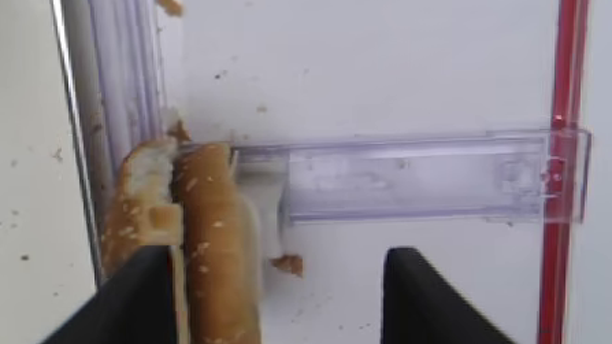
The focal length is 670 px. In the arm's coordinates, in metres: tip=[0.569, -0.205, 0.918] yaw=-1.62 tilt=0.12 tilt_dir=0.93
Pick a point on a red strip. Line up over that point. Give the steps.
Red strip: pixel (552, 299)
Where the gripper would land: (314, 82)
Error right in the image ~ 0.103 m
Error up in the image ~ -0.093 m
Image right, in the arm's axes = (cos(yaw), sin(yaw)) = (cos(-1.62), sin(-1.62)) = (-0.049, -0.999)
Image up, in the arm's axes = (-sin(yaw), cos(yaw)) = (0.999, -0.049)
Move = error right * image right + error up * image up = 0.103 * (-0.049, -0.999) + (-0.093) * (0.999, -0.049) = (-0.098, -0.098) m
New position = tip + move = (0.569, -0.205) + (-0.098, -0.098) = (0.471, -0.303) m
Length of the move = sqrt((-0.098)**2 + (-0.098)**2) = 0.139 m
Lined up to begin with (within 0.02 m)? 0.139 >= 0.02, so no
